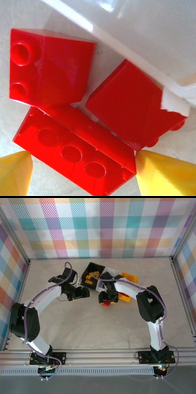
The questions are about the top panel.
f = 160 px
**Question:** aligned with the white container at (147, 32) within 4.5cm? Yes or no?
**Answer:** No.

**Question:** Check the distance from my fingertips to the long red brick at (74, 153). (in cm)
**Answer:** That's about 0.9cm.

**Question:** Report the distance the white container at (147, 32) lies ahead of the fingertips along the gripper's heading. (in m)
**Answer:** Around 0.011m forward.

